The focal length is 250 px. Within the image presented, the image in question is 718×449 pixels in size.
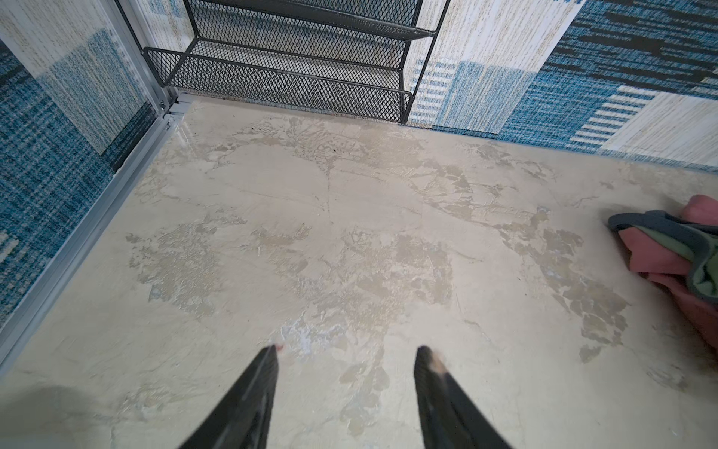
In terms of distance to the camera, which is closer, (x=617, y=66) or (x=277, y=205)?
(x=277, y=205)

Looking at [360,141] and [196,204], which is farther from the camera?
[360,141]

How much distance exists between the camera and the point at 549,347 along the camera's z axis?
11.09 inches

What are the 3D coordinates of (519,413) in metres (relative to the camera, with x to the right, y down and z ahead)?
(0.170, 0.179, 0.246)

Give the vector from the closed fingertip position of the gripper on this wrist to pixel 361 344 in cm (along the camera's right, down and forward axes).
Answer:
(1.7, 7.4, 16.9)

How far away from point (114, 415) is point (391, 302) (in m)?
0.269

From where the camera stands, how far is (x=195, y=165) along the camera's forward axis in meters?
0.367

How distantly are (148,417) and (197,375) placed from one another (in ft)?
0.140

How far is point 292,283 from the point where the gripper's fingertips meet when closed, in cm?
20.6

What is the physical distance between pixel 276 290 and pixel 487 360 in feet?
0.783

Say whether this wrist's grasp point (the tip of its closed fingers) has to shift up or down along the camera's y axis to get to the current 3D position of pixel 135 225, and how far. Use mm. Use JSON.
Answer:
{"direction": "up", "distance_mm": 41}

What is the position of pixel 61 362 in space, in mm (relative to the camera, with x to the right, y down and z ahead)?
(-261, 125, 231)

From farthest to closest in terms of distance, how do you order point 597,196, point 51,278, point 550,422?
point 597,196 → point 51,278 → point 550,422

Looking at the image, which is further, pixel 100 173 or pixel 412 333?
pixel 100 173

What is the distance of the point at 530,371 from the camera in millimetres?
266

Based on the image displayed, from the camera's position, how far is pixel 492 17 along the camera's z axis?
0.358 metres

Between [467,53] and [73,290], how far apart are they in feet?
1.917

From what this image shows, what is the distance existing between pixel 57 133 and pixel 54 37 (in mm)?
104

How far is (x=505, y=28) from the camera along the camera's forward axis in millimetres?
366

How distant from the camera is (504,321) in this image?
29.1cm

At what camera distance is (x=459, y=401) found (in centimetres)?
6.7

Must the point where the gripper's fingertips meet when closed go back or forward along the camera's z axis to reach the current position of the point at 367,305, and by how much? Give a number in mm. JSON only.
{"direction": "forward", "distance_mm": 191}

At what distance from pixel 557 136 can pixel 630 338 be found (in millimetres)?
351

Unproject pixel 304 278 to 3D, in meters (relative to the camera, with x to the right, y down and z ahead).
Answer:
(-0.048, 0.067, 0.295)

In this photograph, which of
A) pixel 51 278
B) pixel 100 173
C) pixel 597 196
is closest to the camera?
pixel 51 278

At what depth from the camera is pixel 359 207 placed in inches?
14.03

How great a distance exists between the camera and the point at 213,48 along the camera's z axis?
38.3 centimetres
